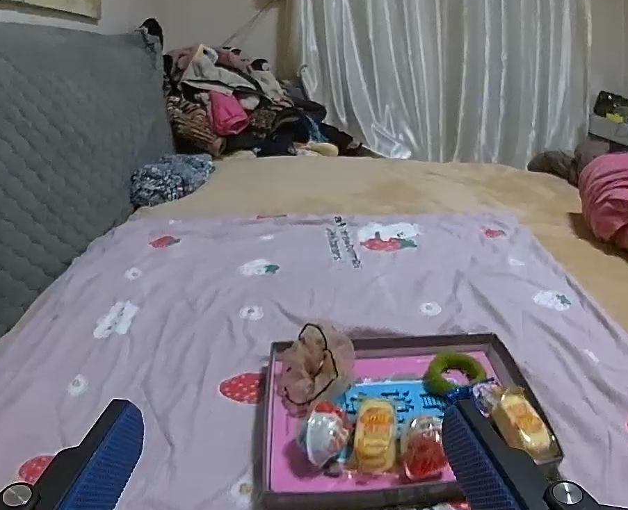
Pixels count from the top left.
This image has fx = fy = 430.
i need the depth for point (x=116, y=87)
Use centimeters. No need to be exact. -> About 120 cm.
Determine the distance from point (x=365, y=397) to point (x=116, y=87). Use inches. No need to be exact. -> Best guess: 48 in.
